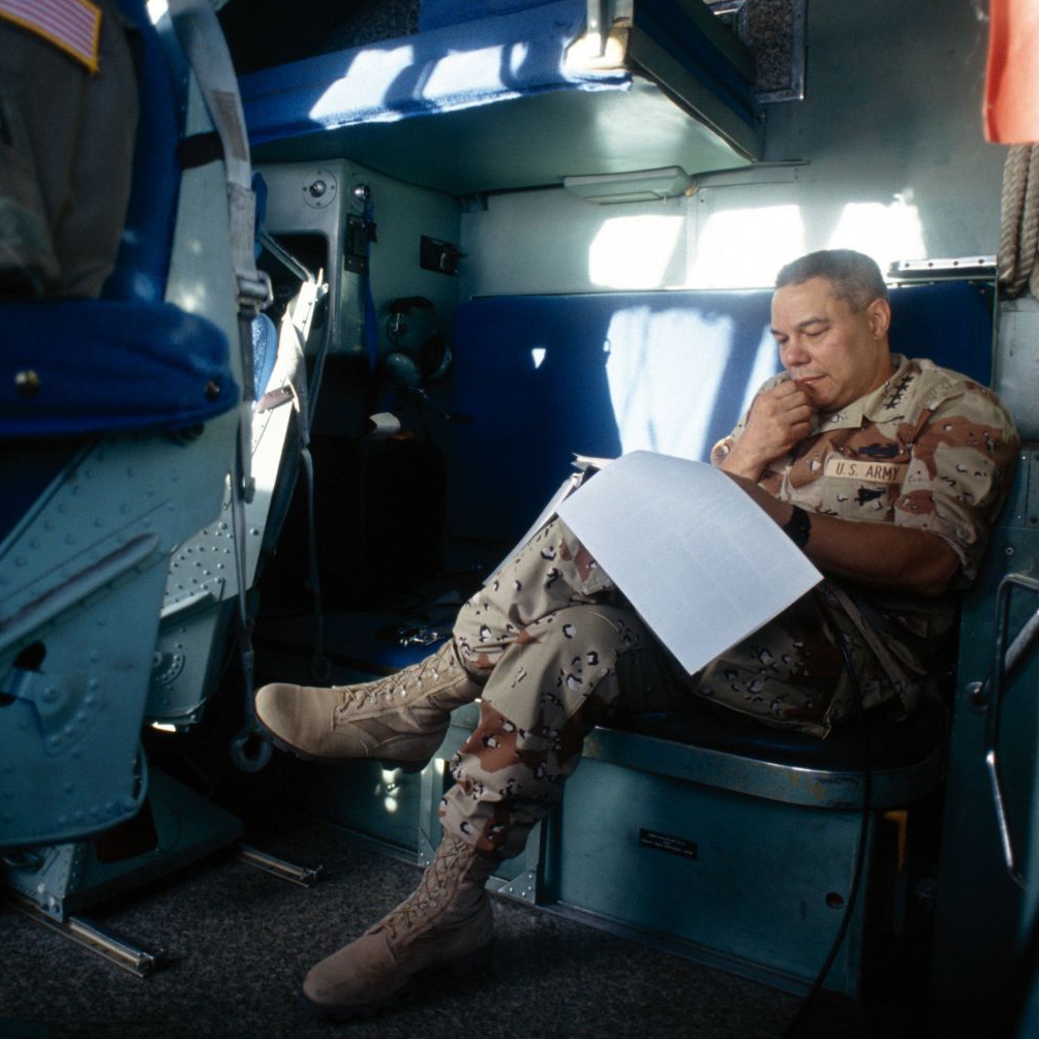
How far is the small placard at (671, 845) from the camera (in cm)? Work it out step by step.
Edges: (637, 837), (698, 852)
Real span ≈ 11.0 cm
Span in the image = √((698 − 637)² + (852 − 837)²) = 63 px
Focal length ≈ 920 px
Depth = focal length × real span / span in the image = 920 × 11.0 / 63 = 160.6 cm
